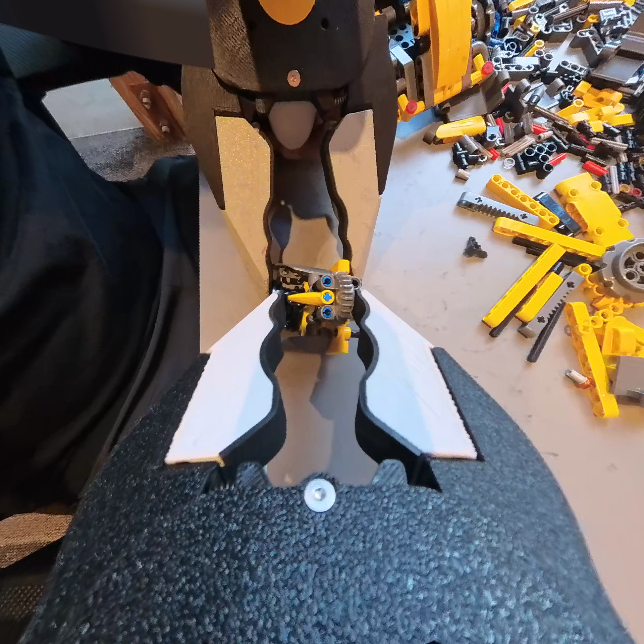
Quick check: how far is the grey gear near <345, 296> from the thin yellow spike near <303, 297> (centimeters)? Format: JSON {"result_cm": 2.2}
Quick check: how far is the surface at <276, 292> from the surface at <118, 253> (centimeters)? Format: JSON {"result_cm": 19.7}
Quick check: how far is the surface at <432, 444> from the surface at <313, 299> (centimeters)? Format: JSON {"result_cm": 9.1}
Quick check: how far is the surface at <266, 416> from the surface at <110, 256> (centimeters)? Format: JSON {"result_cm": 24.6}
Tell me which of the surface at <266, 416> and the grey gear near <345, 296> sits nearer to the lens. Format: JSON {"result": "surface at <266, 416>"}
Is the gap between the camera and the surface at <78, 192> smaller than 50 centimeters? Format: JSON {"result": true}
